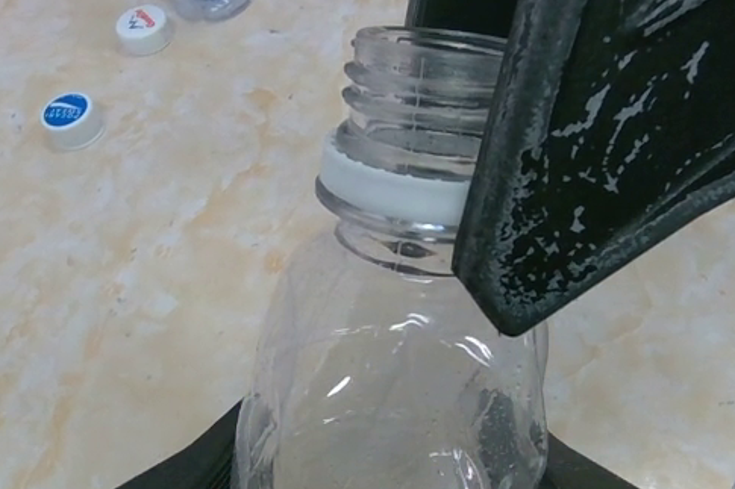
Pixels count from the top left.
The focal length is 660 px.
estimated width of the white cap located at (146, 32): 0.031m
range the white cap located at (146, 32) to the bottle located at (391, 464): 0.376m
